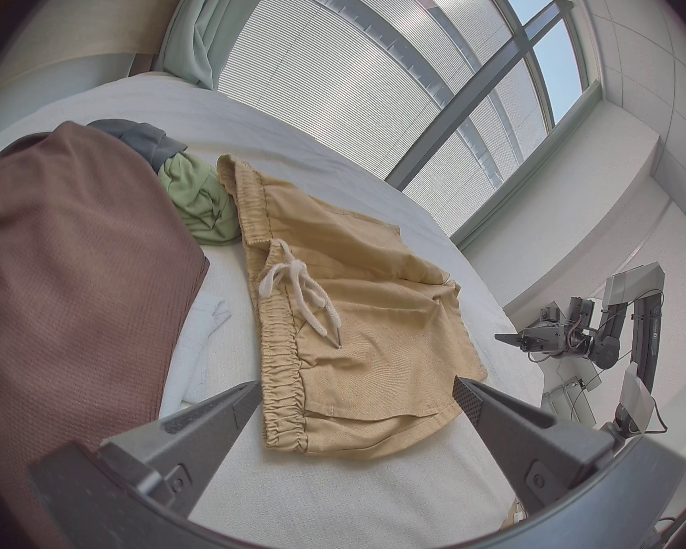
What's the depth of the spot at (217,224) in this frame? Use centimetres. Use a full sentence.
From where the picture was taken, the spot at (217,224) is about 19.0 centimetres away.

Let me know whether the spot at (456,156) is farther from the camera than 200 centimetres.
no

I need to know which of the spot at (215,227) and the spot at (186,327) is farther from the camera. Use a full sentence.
Of the spot at (215,227) and the spot at (186,327), the one with the larger depth is the spot at (215,227).

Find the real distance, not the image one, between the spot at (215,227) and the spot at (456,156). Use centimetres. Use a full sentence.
From the spot at (215,227) to the spot at (456,156) it is 172.3 centimetres.

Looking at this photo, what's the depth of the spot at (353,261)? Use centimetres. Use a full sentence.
The distance from the camera to the spot at (353,261) is 26.8 centimetres.

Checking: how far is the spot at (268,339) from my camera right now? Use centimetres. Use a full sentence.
The camera depth at the spot at (268,339) is 15.3 centimetres.

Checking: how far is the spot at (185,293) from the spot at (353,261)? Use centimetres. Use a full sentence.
A straight line from the spot at (185,293) to the spot at (353,261) would be 19.2 centimetres long.

